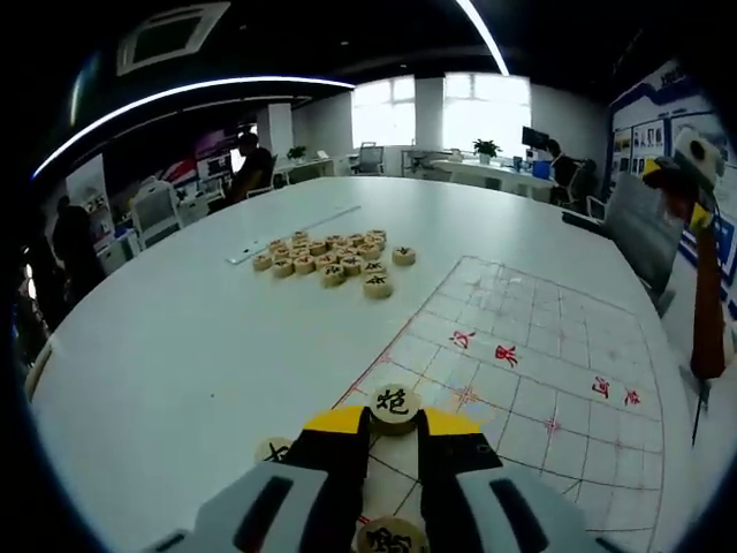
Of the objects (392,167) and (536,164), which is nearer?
(536,164)

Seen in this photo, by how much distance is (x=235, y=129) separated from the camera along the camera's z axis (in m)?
1.995

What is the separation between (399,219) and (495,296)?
9.89 inches

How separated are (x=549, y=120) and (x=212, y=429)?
4995 millimetres

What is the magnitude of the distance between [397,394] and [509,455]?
0.238 feet

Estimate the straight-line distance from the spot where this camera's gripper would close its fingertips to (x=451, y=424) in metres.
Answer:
0.048

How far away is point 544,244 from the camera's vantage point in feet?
1.077

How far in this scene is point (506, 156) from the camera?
345.4 centimetres

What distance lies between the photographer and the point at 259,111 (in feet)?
13.606

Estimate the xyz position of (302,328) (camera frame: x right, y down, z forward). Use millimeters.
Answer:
(-67, 25, 189)

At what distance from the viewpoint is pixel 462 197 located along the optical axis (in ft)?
1.898

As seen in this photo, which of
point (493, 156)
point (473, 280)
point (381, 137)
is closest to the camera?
point (473, 280)

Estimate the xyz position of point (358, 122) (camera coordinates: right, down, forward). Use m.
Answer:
(-0.612, -4.014, 4.505)

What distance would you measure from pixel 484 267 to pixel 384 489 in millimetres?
242

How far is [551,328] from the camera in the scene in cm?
17.5

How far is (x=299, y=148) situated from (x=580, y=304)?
467.9 cm

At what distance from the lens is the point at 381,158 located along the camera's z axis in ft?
12.263

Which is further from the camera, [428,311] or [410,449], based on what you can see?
[428,311]

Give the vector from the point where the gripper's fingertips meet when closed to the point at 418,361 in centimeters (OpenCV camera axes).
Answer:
(2.5, -0.8, 3.5)

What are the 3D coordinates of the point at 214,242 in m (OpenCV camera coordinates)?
(-0.348, -0.114, 0.400)

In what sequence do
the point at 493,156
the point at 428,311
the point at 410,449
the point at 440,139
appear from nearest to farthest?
the point at 410,449 < the point at 428,311 < the point at 493,156 < the point at 440,139

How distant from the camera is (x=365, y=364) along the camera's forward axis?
0.159m

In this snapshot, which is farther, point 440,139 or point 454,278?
point 440,139

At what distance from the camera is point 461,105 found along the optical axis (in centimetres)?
334.2

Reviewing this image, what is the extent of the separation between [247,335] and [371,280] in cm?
12.3

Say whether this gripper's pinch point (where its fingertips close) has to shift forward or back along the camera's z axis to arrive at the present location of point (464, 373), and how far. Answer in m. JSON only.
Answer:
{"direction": "forward", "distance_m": 0.024}

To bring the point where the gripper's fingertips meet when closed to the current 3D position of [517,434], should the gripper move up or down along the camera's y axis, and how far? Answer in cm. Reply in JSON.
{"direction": "down", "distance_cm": 2.6}
